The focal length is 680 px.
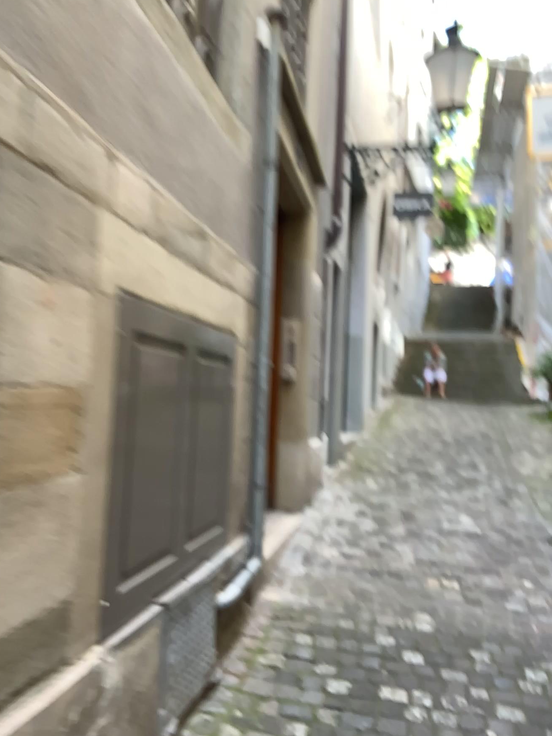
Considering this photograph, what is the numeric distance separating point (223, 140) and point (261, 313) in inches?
37.1

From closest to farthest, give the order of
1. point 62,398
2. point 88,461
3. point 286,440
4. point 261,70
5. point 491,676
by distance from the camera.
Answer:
point 62,398
point 88,461
point 491,676
point 261,70
point 286,440

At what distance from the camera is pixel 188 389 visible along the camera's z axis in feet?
7.58

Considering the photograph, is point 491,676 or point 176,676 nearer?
point 176,676

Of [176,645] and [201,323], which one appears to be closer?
[176,645]

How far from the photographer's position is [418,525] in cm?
445

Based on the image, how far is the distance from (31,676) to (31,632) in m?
0.09

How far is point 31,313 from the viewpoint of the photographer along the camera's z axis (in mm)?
1327

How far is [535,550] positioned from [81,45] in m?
3.80

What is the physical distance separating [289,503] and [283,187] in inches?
85.1

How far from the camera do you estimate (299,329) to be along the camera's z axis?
4.89m

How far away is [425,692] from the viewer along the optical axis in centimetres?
246

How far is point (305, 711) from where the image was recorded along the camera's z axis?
2.29 meters

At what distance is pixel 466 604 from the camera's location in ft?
10.7

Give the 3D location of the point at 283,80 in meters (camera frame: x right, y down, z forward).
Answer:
(0.04, -1.55, 3.67)

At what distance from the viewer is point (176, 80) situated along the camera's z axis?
2.13 metres

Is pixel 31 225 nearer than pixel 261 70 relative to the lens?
Yes

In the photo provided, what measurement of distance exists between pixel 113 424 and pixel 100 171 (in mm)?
611

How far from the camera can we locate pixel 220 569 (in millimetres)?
2672

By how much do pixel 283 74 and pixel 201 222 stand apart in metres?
1.66

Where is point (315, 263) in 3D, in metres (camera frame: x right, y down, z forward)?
(0.29, -0.76, 4.96)

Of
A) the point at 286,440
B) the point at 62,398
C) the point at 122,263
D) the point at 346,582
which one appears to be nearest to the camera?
the point at 62,398

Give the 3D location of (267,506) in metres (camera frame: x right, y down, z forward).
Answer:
(-0.06, 0.94, 4.63)
